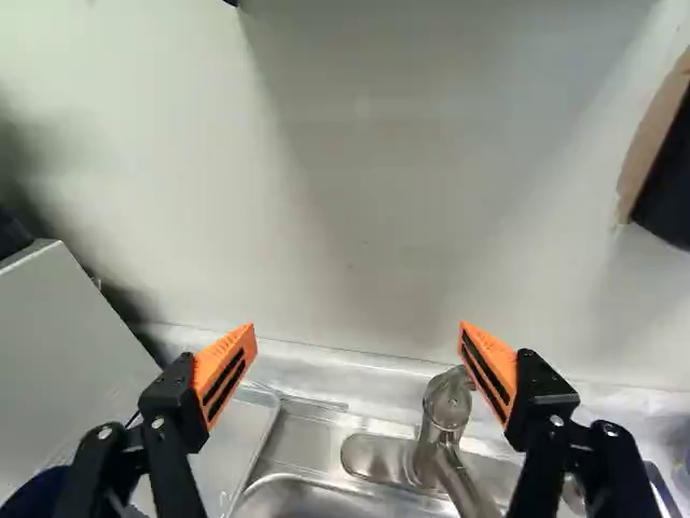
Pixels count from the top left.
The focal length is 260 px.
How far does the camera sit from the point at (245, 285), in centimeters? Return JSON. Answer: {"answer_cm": 39}
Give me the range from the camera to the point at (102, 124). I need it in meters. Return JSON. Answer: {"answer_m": 0.29}
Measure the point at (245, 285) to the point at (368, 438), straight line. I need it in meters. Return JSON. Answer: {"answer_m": 0.30}
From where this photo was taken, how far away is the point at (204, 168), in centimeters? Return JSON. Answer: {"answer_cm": 30}
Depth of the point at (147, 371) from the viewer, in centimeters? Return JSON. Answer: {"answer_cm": 44}
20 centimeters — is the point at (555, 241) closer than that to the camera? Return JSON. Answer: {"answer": false}
